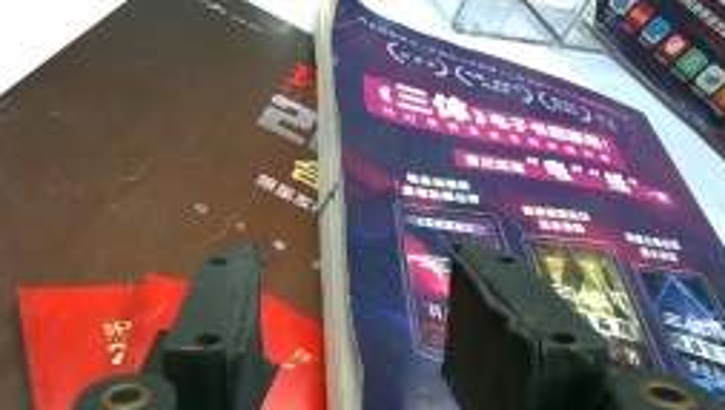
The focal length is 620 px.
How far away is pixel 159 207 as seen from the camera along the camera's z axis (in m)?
0.17

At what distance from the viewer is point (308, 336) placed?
16.4 cm

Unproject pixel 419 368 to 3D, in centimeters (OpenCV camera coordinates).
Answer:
(1.4, 4.3, 16.1)

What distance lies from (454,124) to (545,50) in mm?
141

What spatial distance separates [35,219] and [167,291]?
39 millimetres

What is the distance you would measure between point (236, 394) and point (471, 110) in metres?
0.21

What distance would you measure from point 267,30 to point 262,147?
2.95 inches

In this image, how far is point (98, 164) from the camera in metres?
0.17

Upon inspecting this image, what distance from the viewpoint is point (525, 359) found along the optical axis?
0.248 ft

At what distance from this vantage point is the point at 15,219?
15.1 centimetres

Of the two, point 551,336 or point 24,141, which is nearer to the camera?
point 551,336

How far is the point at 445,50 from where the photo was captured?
0.29m

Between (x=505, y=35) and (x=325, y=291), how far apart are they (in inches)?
9.01

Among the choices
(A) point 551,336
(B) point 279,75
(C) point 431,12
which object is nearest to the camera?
(A) point 551,336

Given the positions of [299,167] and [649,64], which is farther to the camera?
[649,64]

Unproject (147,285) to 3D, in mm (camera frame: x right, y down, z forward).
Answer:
(-56, 21, 155)

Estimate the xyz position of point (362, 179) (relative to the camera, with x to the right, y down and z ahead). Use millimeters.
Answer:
(-1, -8, 204)

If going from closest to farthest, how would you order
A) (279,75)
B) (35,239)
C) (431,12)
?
(35,239) < (279,75) < (431,12)

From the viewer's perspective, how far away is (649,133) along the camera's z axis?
0.32 meters

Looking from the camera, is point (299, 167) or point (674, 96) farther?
point (674, 96)

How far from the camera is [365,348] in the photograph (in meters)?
0.15

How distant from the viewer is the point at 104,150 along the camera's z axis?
179mm

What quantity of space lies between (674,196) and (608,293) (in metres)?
0.09
